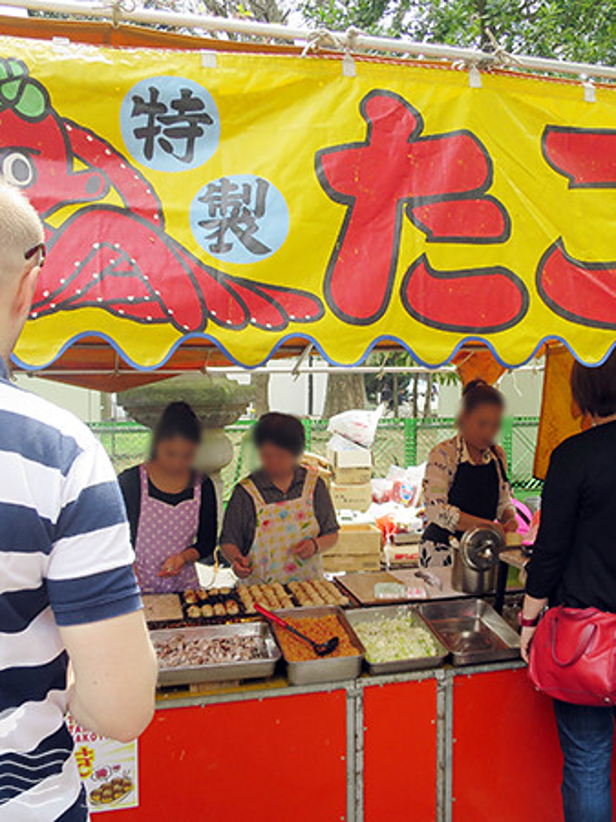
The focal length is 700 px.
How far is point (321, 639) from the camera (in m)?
3.232
